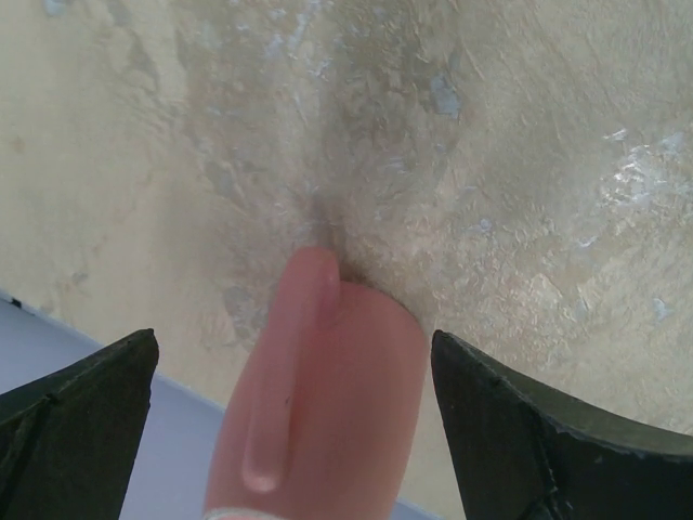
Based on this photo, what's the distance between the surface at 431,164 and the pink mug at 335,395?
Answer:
Just about 9.1 centimetres.
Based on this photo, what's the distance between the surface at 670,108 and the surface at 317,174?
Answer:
Just about 11.6 centimetres.
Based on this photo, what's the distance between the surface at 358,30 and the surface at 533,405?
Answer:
Just about 12.2 centimetres.
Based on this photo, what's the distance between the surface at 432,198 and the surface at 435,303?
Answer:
Just about 5.3 centimetres.
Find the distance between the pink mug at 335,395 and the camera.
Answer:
16.9 centimetres, roughly.
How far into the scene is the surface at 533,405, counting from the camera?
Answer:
8.8 centimetres.
